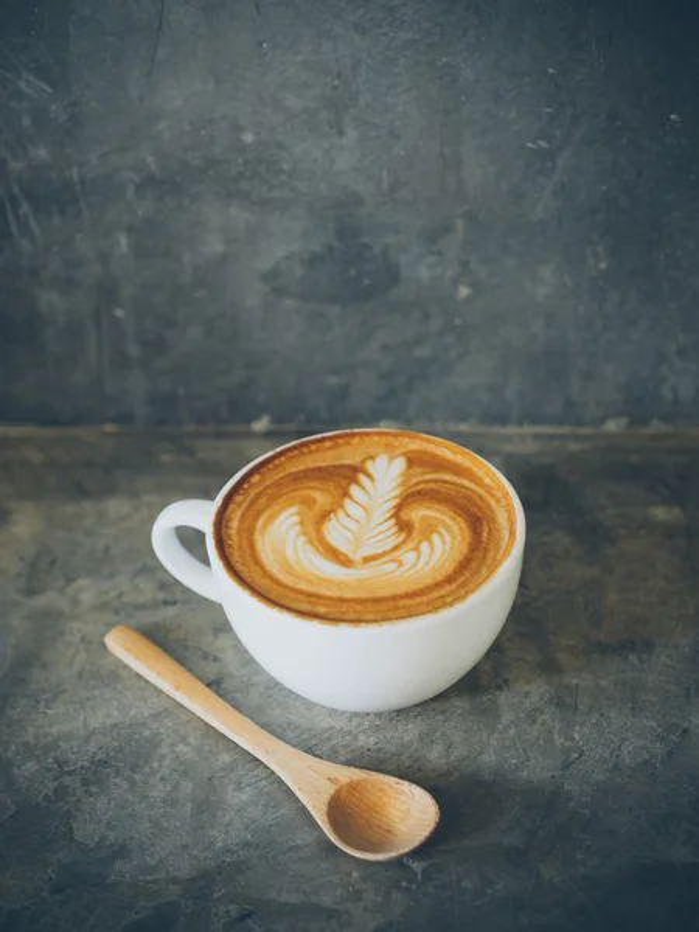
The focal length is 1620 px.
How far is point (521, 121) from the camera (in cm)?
63.3
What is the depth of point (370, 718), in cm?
55.6
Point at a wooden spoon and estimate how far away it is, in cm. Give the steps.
Pixel: (312, 780)
Opposite edges: (107, 637), (421, 842)
Apparent span = √((421 - 107)² + (842 - 637)²) = 375 px
Actual span ≈ 12.1 cm
Distance from the camera = focal length × actual span / apparent span = 1620 × 12.1 / 375 = 52.3 cm
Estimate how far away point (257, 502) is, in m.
0.573
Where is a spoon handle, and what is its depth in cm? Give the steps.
Pixel: (196, 696)
Opposite edges: (109, 632), (288, 763)
Apparent span = √((288 - 109)² + (763 - 632)²) = 222 px
Actual span ≈ 7.6 cm
Distance from the camera = focal length × actual span / apparent span = 1620 × 7.6 / 222 = 55.5 cm
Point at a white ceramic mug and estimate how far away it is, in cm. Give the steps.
Pixel: (345, 646)
Opposite edges: (156, 553), (482, 656)
Apparent span = √((482 - 156)² + (656 - 553)²) = 342 px
Actual span ≈ 11.1 cm
Distance from the camera = focal length × actual span / apparent span = 1620 × 11.1 / 342 = 52.6 cm
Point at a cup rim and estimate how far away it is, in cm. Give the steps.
Pixel: (381, 623)
Opposite edges: (210, 533), (524, 542)
Apparent span = √((524 - 210)² + (542 - 533)²) = 314 px
Actual span ≈ 10.3 cm
Distance from the camera = focal length × actual span / apparent span = 1620 × 10.3 / 314 = 53.1 cm
